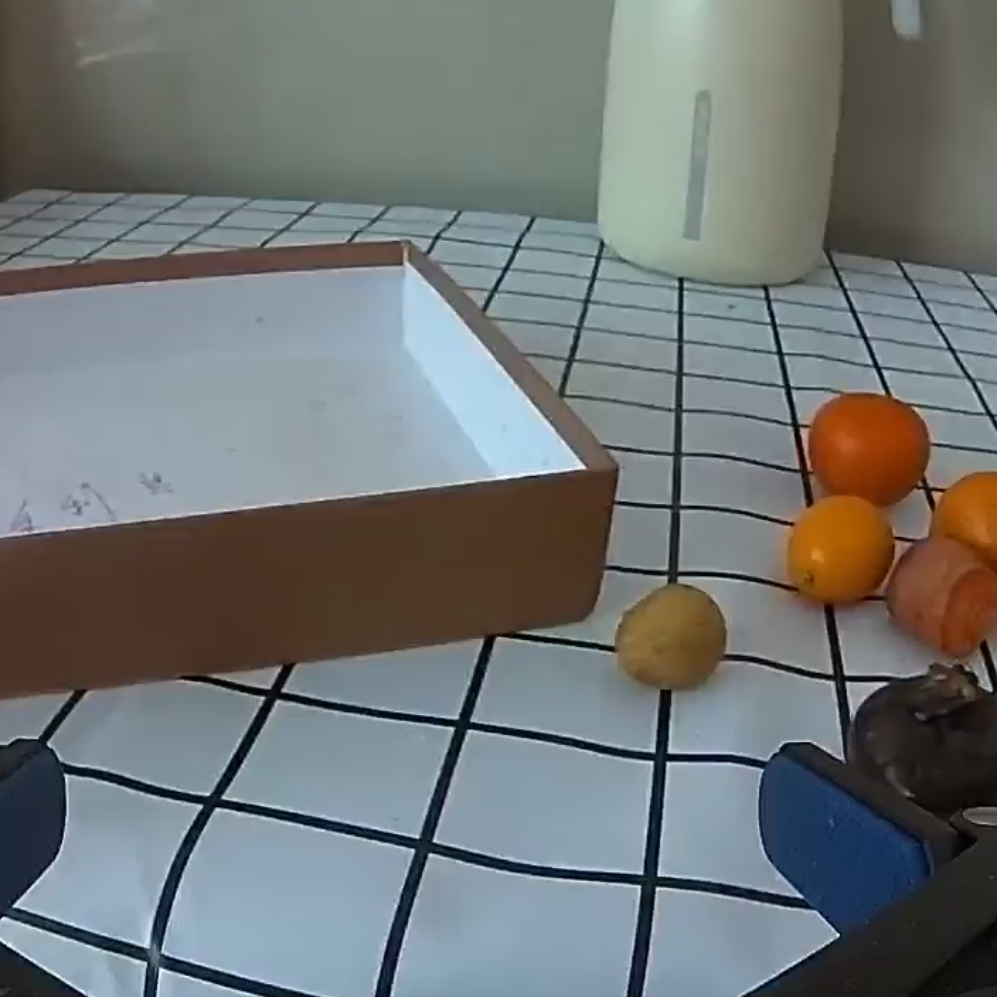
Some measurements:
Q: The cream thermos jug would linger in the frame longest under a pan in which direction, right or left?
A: right
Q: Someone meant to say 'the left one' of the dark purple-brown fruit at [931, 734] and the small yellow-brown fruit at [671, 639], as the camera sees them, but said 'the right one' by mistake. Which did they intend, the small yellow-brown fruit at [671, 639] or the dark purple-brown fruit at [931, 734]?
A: the small yellow-brown fruit
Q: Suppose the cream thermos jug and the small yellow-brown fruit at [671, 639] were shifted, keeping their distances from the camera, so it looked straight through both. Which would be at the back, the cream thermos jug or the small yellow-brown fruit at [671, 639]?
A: the cream thermos jug
